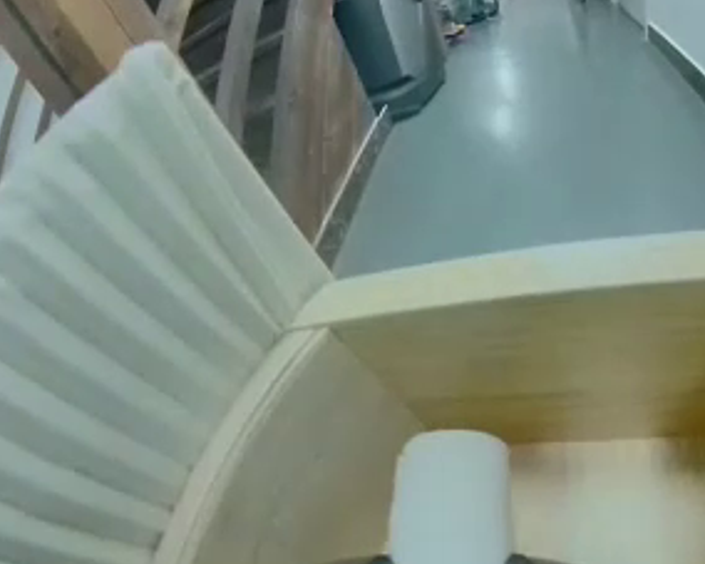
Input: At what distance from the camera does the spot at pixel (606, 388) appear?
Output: Roughly 9.2 cm from the viewpoint.
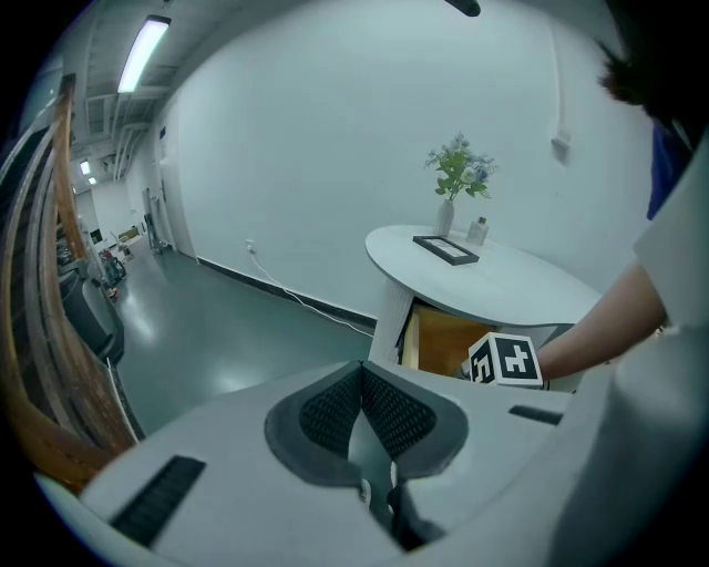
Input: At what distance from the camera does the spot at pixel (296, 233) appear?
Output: Roughly 99.3 cm from the viewpoint.
